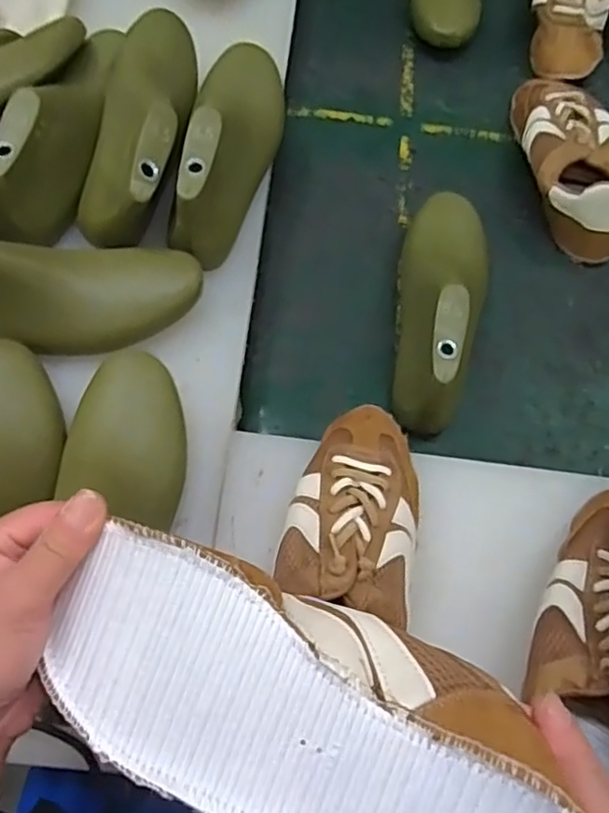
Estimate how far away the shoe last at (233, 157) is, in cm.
56.9
